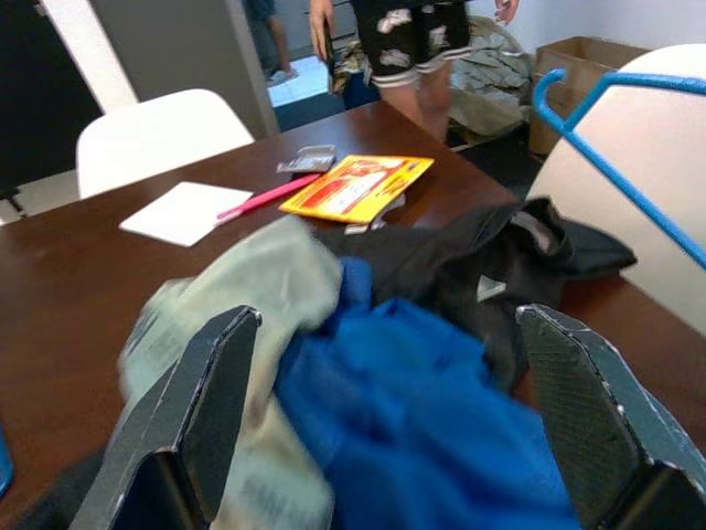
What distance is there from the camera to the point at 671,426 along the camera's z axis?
6.9 centimetres

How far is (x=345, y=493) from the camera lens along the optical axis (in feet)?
0.560

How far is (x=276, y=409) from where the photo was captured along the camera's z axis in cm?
18.7

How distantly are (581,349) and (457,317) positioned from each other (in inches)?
8.13

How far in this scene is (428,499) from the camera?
0.553 feet

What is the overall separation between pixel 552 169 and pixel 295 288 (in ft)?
1.561

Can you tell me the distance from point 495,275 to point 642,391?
241 millimetres

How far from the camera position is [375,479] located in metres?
0.170

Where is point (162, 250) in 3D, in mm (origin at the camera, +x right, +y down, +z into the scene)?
(-222, -15, 515)

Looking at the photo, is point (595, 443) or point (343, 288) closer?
point (595, 443)

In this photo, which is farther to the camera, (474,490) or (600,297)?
(600,297)

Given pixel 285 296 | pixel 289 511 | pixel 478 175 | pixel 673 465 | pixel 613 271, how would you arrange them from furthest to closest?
pixel 478 175 → pixel 613 271 → pixel 285 296 → pixel 289 511 → pixel 673 465

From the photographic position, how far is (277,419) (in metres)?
0.183

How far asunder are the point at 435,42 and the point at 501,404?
3.203ft

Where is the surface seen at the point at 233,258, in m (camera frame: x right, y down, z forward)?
(-0.068, -0.002, 0.247)

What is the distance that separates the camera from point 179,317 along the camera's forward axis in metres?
0.212

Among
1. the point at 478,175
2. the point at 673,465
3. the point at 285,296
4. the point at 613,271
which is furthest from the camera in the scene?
the point at 478,175

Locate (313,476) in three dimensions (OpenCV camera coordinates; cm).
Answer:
(-1.6, 8.1, 17.1)

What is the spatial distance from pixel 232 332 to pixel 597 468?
0.237 feet

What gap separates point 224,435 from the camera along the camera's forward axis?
0.084 metres

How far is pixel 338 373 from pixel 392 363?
3.1 cm

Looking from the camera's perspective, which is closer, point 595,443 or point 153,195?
point 595,443

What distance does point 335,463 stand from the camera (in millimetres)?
174
